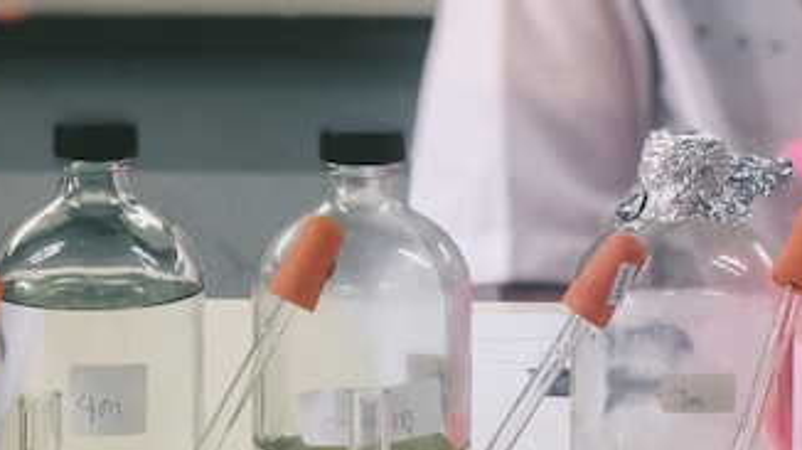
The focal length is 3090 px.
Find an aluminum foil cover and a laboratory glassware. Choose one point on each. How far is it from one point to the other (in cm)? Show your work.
Aluminum foil cover: pixel (697, 180), depth ≈ 98.8 cm
Laboratory glassware: pixel (340, 352), depth ≈ 103.5 cm
Difference in the image plane ≈ 12.4 cm
Depth difference = 103.5 − 98.8 = 4.7 cm
Total distance = √(difference in the image plane² + depth difference²) = √(12.4² + 4.7²) = 13.3 cm
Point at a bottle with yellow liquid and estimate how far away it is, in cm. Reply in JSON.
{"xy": [680, 377], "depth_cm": 100.3}
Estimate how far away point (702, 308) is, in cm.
100.9
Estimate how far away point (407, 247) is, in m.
1.007
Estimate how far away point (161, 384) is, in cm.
101.1
